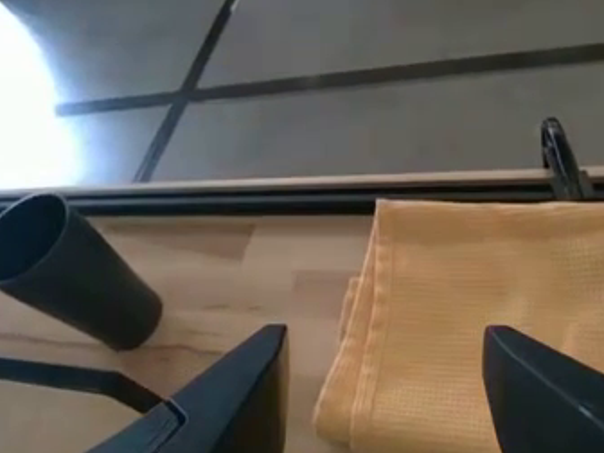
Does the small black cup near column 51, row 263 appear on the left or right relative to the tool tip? Left, that's it.
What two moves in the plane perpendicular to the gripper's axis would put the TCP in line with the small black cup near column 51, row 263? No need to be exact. Move 21 cm to the left and 9 cm down.
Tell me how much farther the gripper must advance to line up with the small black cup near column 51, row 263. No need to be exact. Estimated 27 cm.
